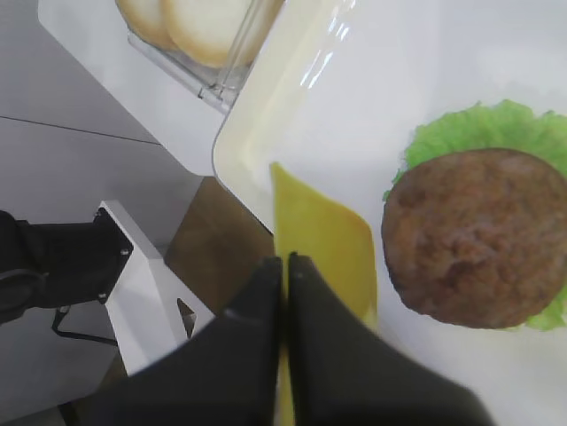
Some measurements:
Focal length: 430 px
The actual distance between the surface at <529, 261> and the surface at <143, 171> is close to 1.274 meters.
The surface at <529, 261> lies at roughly 0.198 meters from the camera.
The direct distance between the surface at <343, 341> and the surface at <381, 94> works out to 0.240 meters.
